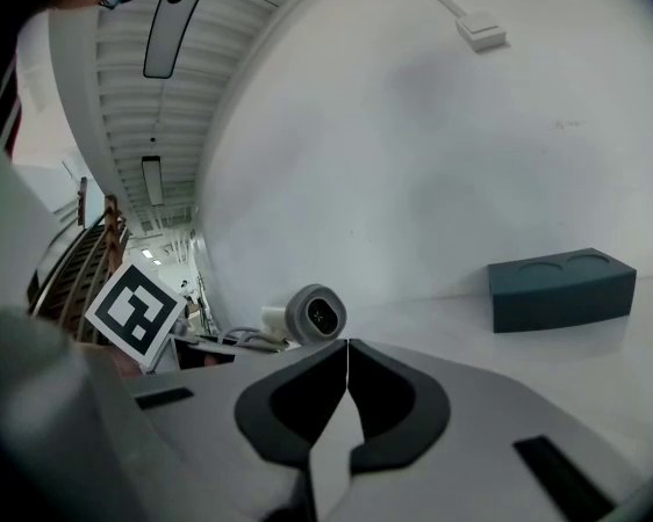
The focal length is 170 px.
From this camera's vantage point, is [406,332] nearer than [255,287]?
Yes

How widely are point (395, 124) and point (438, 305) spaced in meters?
0.449

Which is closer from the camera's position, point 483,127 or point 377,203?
point 483,127

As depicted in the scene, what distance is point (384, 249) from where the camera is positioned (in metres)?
0.454

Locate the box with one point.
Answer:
(560, 289)

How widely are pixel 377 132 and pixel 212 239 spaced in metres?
1.977

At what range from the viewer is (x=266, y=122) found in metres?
0.677

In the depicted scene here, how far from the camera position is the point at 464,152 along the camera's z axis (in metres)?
0.257

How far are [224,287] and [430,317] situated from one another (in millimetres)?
2033

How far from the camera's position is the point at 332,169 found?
0.498m

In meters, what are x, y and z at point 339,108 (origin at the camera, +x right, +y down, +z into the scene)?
(0.029, -0.457, 0.419)

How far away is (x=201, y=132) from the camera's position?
142.7 centimetres

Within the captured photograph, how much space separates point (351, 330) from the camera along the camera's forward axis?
0.414 metres

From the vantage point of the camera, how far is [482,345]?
0.189 meters

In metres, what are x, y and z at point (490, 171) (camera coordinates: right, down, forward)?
(0.320, -0.176, 0.233)

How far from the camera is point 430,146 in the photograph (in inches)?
11.81

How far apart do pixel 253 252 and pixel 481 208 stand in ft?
3.550

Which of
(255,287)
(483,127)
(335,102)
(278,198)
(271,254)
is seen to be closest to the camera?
(483,127)
